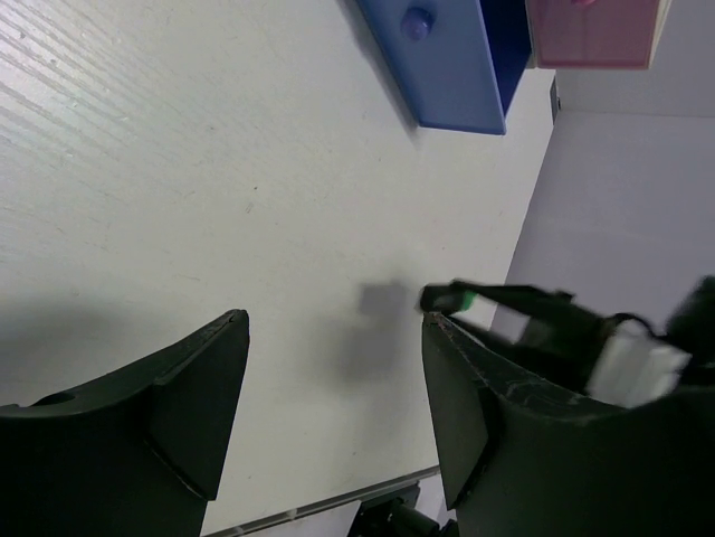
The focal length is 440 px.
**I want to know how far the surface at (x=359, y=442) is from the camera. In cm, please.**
The depth is 44.6cm.

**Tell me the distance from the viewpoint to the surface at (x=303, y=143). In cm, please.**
About 27.1cm.

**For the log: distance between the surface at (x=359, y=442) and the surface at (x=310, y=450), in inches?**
Roughly 3.6in in a straight line.

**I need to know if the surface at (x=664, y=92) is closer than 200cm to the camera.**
yes

